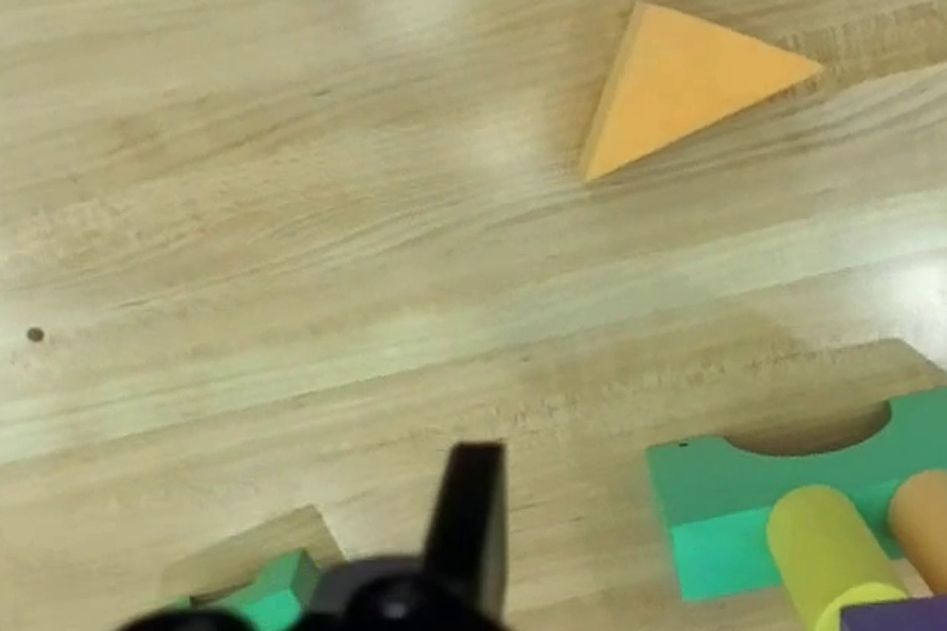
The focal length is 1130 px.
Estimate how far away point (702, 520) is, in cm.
45.4
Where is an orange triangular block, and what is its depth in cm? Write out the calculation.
Location: (693, 73)
Endpoints: (647, 5), (705, 127)
Apparent size = sqrt((705 - 647)^2 + (127 - 5)^2) = 135 px
Actual size: about 5.1 cm
Distance = focal length * actual size / apparent size = 1130 * 5.1 / 135 = 42.7 cm
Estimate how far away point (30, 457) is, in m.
0.496
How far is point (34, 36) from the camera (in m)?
0.439
